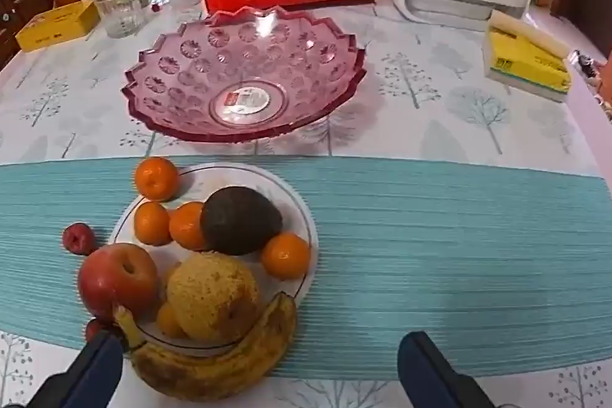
Is the width of the dark avocado under 20 centimetres? -> Yes
Should the white plate at (204, 179) be slid right or left to be centred horizontally, assuming the camera doesn't move? -> right
Across the image, toward the fruit bowl at (249, 75), which way does the red apple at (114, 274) need to go? Left or right? -> right
In relation to the dark avocado, is the red apple right or left in the image? -> left
The fruit bowl at (249, 75) doesn't move, so does the dark avocado have to travel farther from the camera or closer to the camera to get to it? -> farther
Answer farther or closer: relative to the camera, which way must the fruit bowl at (249, 75) move to reach the red apple? -> closer
relative to the fruit bowl at (249, 75), is the red apple down or up in the photo -> down
